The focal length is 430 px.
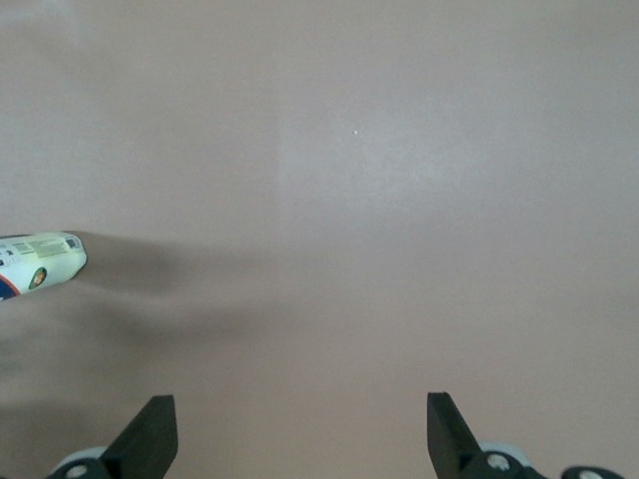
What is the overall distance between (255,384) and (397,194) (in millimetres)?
360

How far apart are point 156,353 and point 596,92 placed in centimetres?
76.6

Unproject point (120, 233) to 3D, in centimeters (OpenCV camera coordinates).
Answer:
(-29.0, -0.9, 62.9)

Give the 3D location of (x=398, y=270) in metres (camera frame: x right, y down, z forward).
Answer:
(0.120, 0.048, 0.641)

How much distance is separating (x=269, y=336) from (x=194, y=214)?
212mm

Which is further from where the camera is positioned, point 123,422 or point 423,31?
point 123,422

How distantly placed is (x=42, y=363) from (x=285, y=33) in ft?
1.98

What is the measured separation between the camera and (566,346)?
656mm

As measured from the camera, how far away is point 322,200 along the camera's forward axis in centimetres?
63.0

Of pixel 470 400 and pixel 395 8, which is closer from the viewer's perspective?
pixel 395 8

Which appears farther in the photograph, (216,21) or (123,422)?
(123,422)

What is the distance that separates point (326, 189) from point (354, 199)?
45 millimetres

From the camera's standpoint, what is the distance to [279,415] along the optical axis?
2.158ft

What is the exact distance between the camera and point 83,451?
0.66 meters

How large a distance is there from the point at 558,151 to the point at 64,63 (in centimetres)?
72.7

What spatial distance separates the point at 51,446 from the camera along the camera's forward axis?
25.77 inches

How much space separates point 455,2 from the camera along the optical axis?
1.999 feet

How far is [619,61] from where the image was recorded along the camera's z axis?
2.031 feet

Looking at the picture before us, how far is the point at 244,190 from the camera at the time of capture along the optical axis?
2.055 ft

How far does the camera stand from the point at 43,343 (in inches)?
25.23

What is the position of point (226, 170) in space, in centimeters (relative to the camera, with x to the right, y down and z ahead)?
(-13.4, -10.0, 62.4)
